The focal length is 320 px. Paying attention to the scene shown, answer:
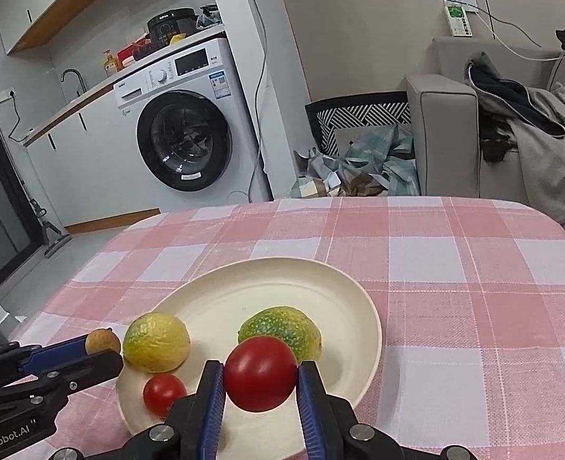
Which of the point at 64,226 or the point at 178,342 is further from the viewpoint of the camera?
the point at 64,226

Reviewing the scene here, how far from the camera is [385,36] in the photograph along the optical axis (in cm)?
135.2

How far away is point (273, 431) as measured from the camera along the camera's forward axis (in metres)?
0.166

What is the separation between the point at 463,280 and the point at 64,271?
1975mm

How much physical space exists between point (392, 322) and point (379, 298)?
2.9 centimetres

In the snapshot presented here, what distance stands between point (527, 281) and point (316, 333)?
20.8 centimetres

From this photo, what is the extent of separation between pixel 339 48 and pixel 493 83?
0.836m

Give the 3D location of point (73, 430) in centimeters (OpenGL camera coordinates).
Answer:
(-17.2, -15.6, -18.4)

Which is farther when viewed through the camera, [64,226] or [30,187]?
[64,226]

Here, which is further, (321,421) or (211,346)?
(211,346)

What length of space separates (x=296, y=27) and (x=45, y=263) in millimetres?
2166

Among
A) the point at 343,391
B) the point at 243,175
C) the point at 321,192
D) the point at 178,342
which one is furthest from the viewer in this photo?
the point at 243,175

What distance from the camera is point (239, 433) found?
6.62 inches

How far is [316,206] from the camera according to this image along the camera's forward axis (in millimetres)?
432

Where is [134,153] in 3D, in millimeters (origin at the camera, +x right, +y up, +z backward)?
(-761, 433, -1543)

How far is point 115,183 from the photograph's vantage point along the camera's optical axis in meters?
1.699

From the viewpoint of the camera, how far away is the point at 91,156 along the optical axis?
5.386ft

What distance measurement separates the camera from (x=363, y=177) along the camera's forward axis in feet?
4.561

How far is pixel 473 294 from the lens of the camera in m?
0.233

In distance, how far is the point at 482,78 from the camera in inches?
35.74

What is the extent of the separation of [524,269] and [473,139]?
0.750 m

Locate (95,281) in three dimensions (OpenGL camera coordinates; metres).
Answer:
(-0.266, -0.063, -0.400)

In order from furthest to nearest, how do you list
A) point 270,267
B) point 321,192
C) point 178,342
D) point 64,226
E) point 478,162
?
point 64,226
point 321,192
point 478,162
point 270,267
point 178,342
